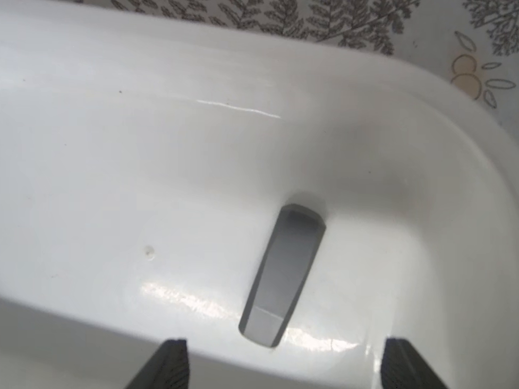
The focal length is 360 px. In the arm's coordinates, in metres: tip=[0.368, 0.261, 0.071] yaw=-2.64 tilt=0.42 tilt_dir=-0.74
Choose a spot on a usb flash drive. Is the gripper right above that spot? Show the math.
Usb flash drive: pixel (282, 275)
Where the gripper would land: (303, 283)
Error right in the picture ≈ -0.008 m
Error up in the picture ≈ 0.001 m
Picture right, in the arm's axes = (cos(yaw), sin(yaw)) = (cos(-2.64), sin(-2.64)) = (-0.877, -0.481)
Picture up, in the arm's axes = (-sin(yaw), cos(yaw)) = (0.481, -0.877)
Move = error right × picture right + error up × picture up = -0.008 × (-0.877, -0.481) + 0.001 × (0.481, -0.877) = (0.007, 0.003) m
Goal = tip + move = (0.368, 0.261) + (0.007, 0.003) = (0.375, 0.264) m
Distance to move = √(0.007² + 0.003²) = 0.008 m
Lined up (within 0.02 m)? 0.008 < 0.02, so yes
